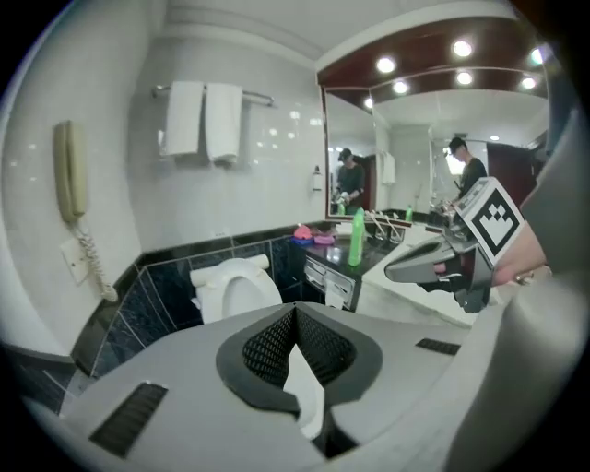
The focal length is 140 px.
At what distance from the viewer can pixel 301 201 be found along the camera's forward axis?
3.018 ft

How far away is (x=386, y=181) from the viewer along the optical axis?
1546 mm

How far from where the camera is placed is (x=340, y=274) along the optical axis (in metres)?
0.592

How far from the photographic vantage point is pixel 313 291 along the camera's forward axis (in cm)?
120.9

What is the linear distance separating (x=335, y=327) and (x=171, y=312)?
37.82 inches

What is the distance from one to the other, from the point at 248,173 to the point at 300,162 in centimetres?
35.3

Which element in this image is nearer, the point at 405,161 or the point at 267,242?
the point at 267,242

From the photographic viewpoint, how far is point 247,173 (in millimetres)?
680

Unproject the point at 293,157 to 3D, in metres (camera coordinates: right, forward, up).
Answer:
(0.003, 0.805, 0.486)

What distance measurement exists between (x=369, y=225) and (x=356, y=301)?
632 millimetres

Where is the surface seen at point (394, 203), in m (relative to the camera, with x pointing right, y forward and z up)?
(1.580, 1.876, 0.493)

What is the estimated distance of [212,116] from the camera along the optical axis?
1.453ft

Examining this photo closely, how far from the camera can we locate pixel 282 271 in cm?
95.3

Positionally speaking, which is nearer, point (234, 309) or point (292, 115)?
point (234, 309)

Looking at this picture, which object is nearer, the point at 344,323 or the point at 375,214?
the point at 344,323

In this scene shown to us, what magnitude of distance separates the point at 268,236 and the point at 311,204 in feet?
1.252

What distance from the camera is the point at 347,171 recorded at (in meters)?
1.043

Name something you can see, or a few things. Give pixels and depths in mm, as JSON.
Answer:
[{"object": "raised seat", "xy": [237, 289], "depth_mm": 560}]
